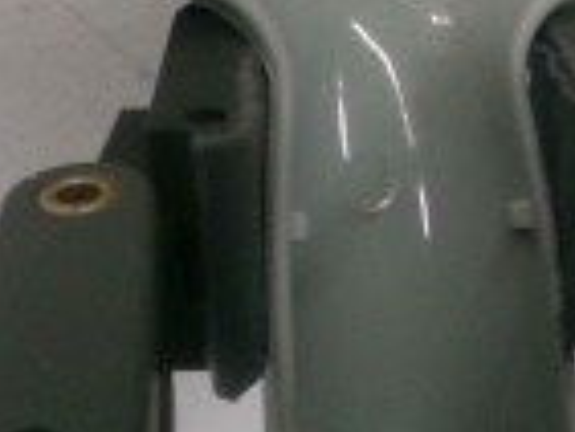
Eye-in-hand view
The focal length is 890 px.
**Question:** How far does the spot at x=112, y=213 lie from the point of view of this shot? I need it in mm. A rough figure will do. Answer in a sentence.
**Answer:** The distance between the lens and the spot at x=112, y=213 is 75mm.

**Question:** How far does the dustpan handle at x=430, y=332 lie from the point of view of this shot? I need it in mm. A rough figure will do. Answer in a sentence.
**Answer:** The distance between the lens and the dustpan handle at x=430, y=332 is 87mm.

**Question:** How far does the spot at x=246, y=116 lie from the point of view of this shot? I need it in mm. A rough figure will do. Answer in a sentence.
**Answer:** The distance between the lens and the spot at x=246, y=116 is 83mm.

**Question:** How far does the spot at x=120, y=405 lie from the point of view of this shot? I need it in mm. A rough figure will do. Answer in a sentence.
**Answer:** The distance between the lens and the spot at x=120, y=405 is 57mm.

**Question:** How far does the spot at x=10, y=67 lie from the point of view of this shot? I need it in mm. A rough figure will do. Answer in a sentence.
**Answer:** The distance between the lens and the spot at x=10, y=67 is 194mm.

